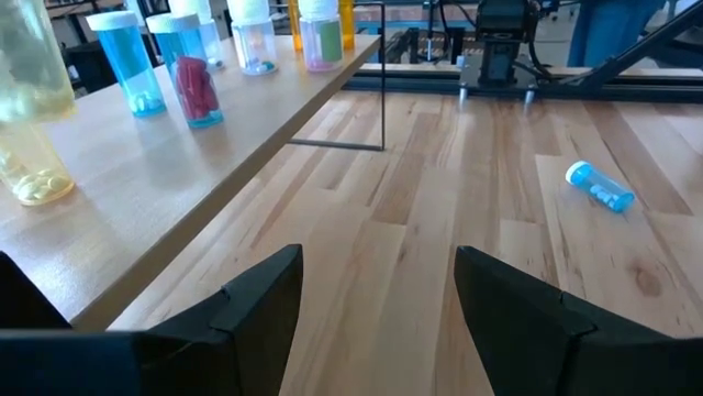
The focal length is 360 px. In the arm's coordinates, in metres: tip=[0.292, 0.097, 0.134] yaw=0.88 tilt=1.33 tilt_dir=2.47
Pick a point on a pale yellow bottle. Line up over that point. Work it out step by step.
Pale yellow bottle: pixel (26, 116)
Spot straight below the gripper: below the picture
Offset right in the picture: about -0.145 m
Offset up in the picture: about 0.061 m
Picture right, in the arm's axes = (cos(yaw), sin(yaw)) = (cos(0.88), sin(0.88)) = (0.637, 0.771)
Picture up, in the arm's axes = (-sin(yaw), cos(yaw)) = (-0.771, 0.637)
Move = offset right * picture right + offset up * picture up = -0.145 * (0.637, 0.771) + 0.061 * (-0.771, 0.637) = (-0.139, -0.073) m
Target = tip + move = (0.292, 0.097) + (-0.139, -0.073) = (0.153, 0.024) m
Distance to move = sqrt((-0.139)^2 + (-0.073)^2) = 0.157 m
Lined up before moving (within 0.02 m)? 0.157 >= 0.02, so no
